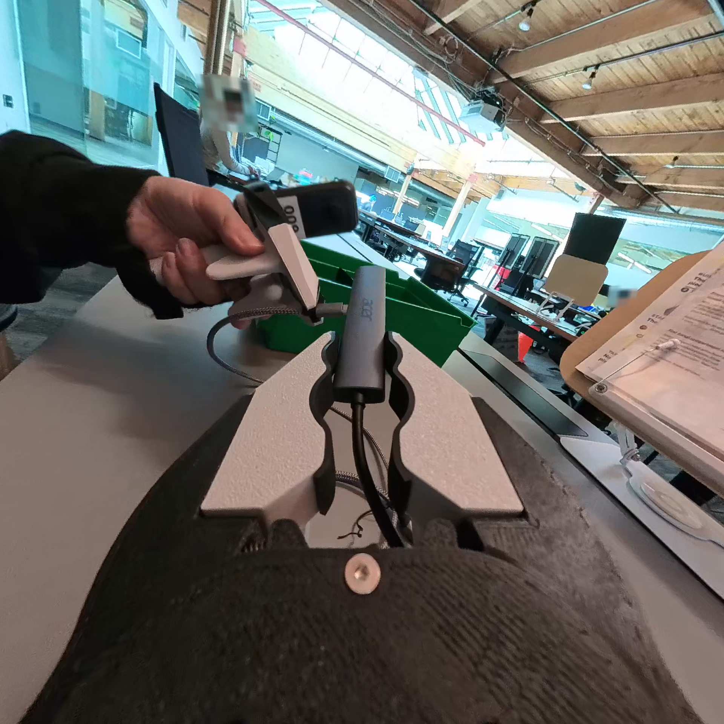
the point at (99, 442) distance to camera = 19 cm
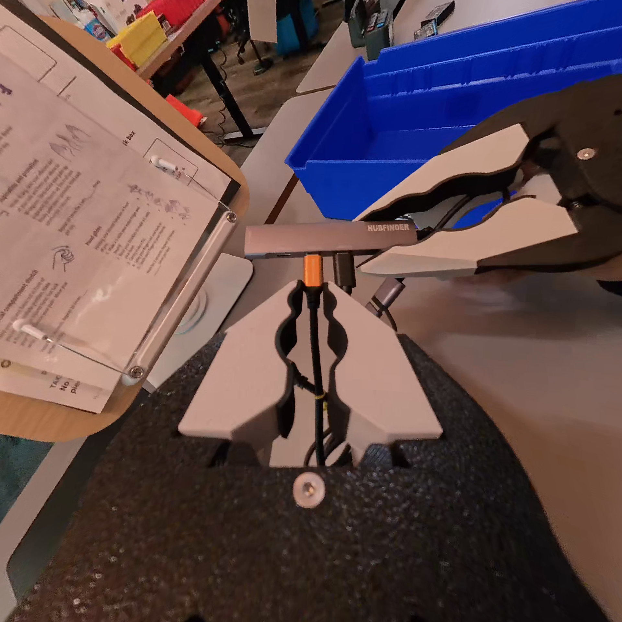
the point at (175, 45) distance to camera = 132 cm
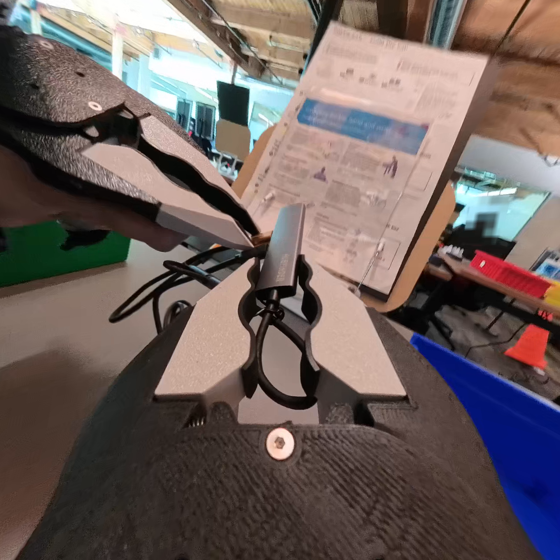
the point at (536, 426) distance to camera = 25 cm
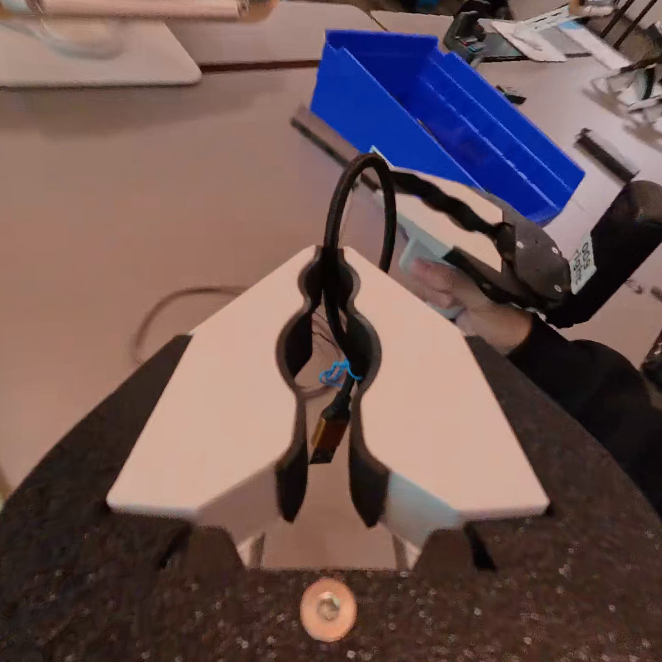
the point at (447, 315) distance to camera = 40 cm
